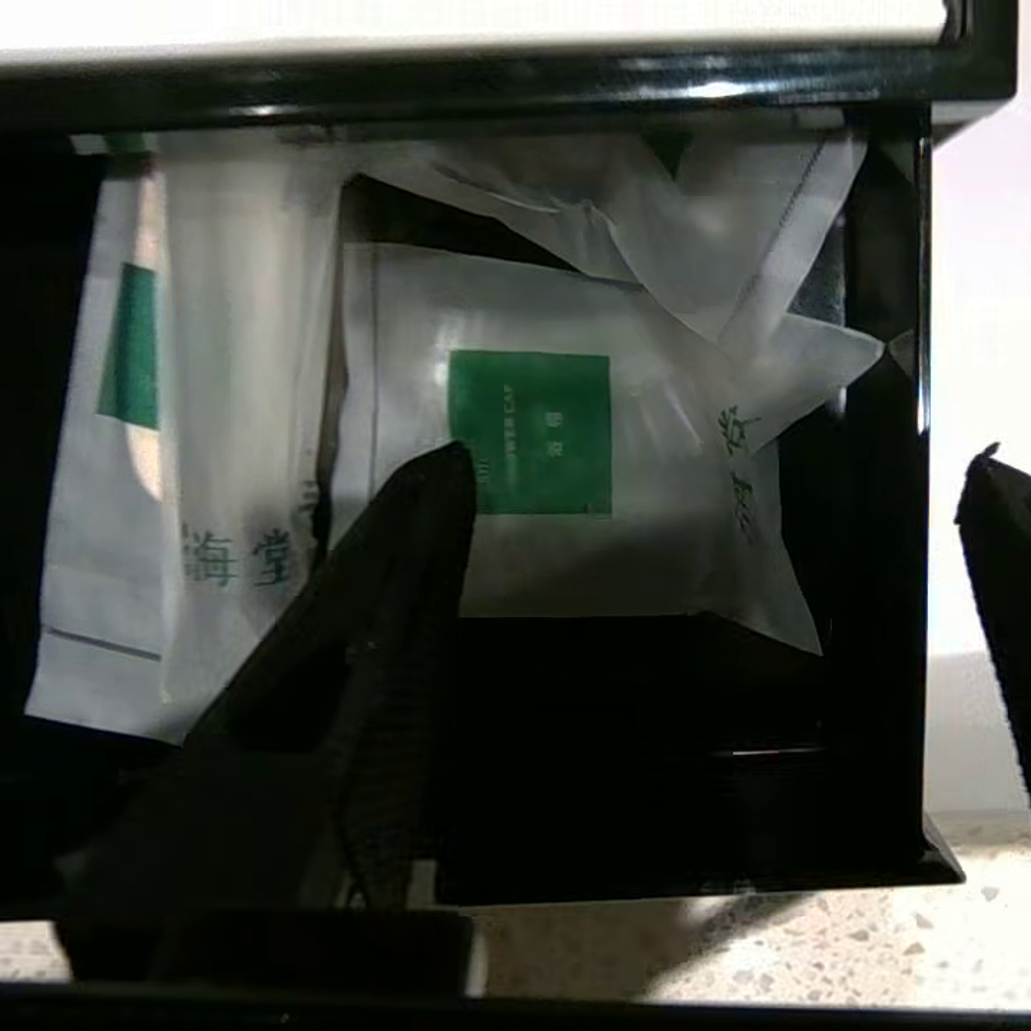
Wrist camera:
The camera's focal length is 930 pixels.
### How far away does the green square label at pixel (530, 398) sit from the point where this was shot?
6.6 inches

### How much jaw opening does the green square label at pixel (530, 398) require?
1.1 inches

